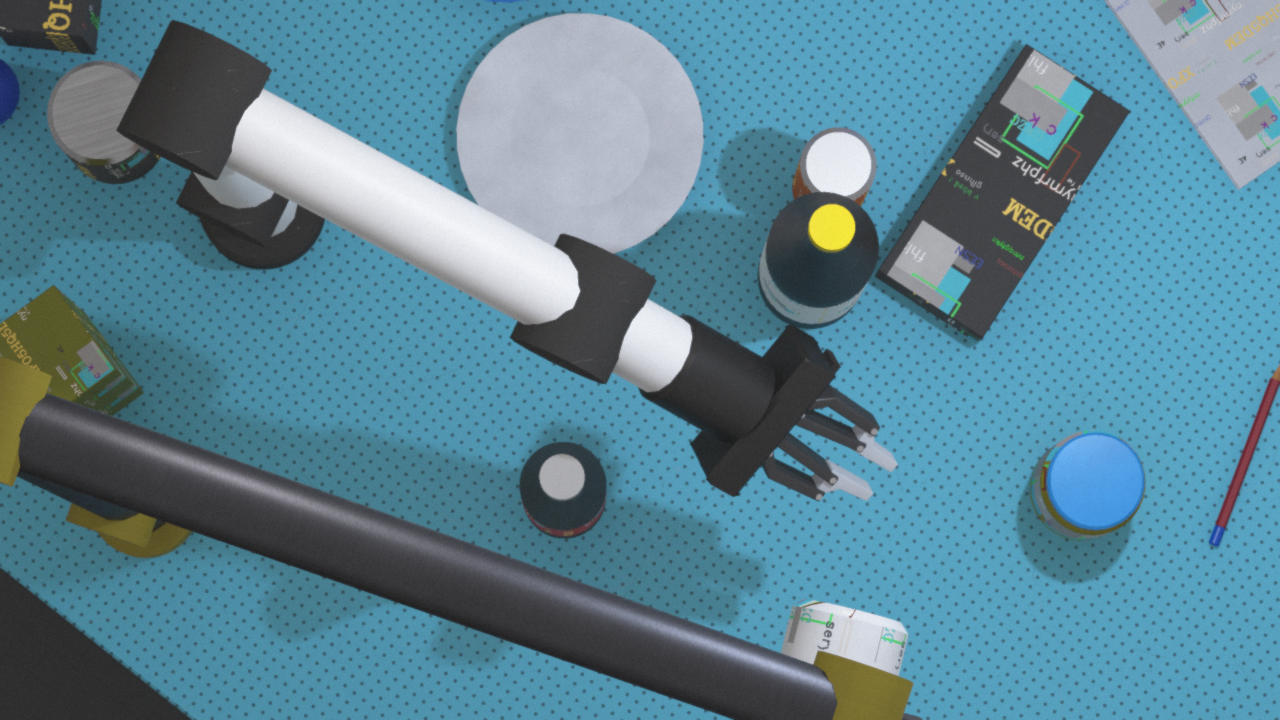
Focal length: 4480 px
Query: I'd like the distance from the camera to the bottle seen at (563,490).
Options: 2.03 metres | 1.38 metres | 2.98 metres
Result: 2.98 metres
Query: What's the 3D distance the box seen at (68,353) to the spot at (732,402)?
Options: 0.46 metres | 0.71 metres
Result: 0.46 metres
Query: How far into the scene is the jar seen at (1087,485), counting from the camera?
Options: 1.59 metres | 3.11 metres
Result: 3.11 metres
Query: How far back from the lens is the can seen at (95,120)?
Options: 3.12 metres | 14.83 metres | 6.81 metres
Result: 3.12 metres
Query: From this vantage point, how far off is the box seen at (68,353)?
Options: 9.21 metres | 3.03 metres | 5.28 metres | 1.73 metres
Result: 3.03 metres
Query: The spot at (318,154) and the spot at (674,242): which is further from the camera?
Options: the spot at (674,242) | the spot at (318,154)
Result: the spot at (674,242)
